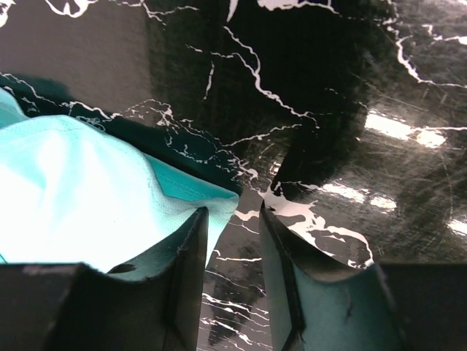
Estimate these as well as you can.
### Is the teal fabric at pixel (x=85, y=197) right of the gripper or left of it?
left

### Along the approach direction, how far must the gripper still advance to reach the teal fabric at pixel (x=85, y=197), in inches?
0.9

